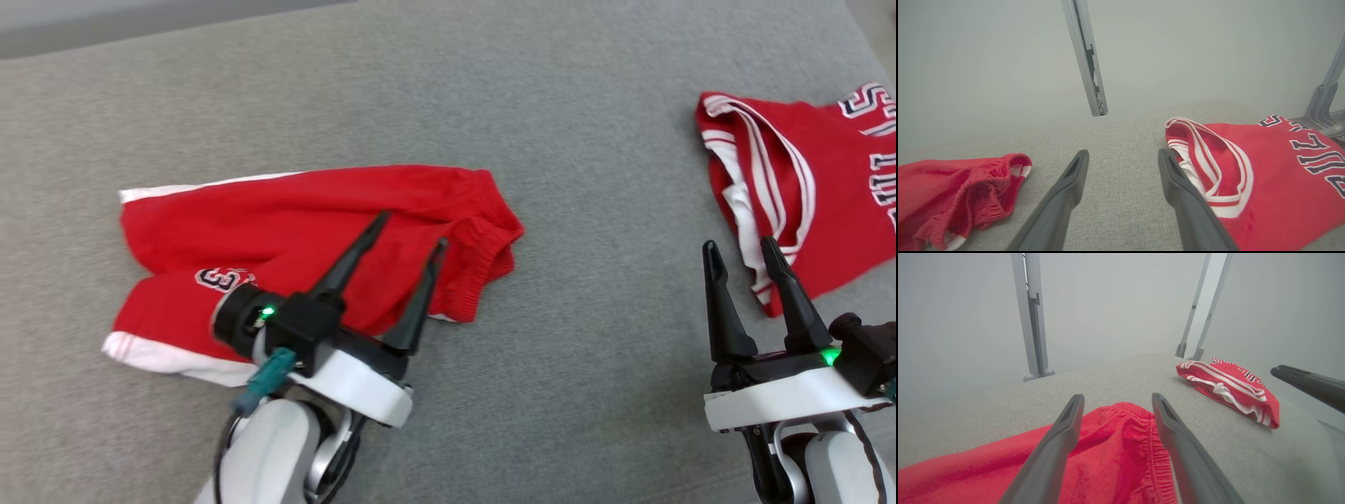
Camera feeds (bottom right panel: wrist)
the shorts at (1114, 459) depth value - 14 centimetres
3D distance between point (1218, 407) and point (969, 476) - 37 centimetres
point (1218, 407) depth estimate - 33 centimetres
